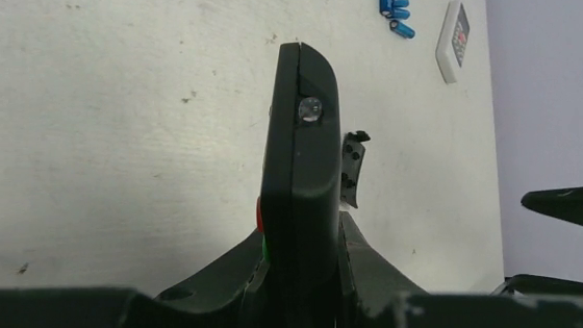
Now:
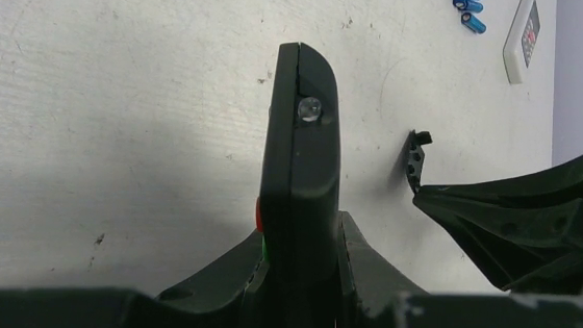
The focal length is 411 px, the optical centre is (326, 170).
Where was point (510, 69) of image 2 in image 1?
[444, 69]
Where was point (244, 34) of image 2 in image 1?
[163, 57]
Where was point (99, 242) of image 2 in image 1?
[22, 271]
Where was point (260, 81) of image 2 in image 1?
[185, 101]
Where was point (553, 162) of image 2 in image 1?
[497, 157]
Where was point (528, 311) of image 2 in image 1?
on the gripper
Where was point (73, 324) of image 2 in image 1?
on the gripper
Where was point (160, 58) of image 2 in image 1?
[76, 86]
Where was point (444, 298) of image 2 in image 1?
on the gripper
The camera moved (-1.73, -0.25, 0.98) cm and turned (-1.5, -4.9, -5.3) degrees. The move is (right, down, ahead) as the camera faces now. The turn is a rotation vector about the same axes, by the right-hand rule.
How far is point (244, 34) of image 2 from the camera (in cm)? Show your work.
In image 1: (163, 57)
Lens distortion: small
Without the rotation = (163, 57) rotated by (1.5, 4.9, 5.3) degrees = (213, 36)
Disparity in x = 213 - 244 = -31 px
Pixels from centre = 213 - 326 = -113 px
Depth = (focal length × move right - pixels from centre × move ahead) / disparity = (411 × (-1.73) - (-113) × 0.98) / (-31) = (-711.03 - (-110.74)) / (-31) = -600.29 / (-31) = 19.4 cm
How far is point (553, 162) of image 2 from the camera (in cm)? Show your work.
In image 1: (497, 157)
Lens distortion: small
Without the rotation = (497, 157) rotated by (1.5, 4.9, 5.3) degrees = (541, 164)
Disparity in x = 541 - 553 = -12 px
Pixels from centre = 541 - 326 = 215 px
Depth = (focal length × move right - pixels from centre × move ahead) / disparity = (411 × (-1.73) - 215 × 0.98) / (-12) = (-711.03 - 210.7) / (-12) = -921.73 / (-12) = 76.8 cm
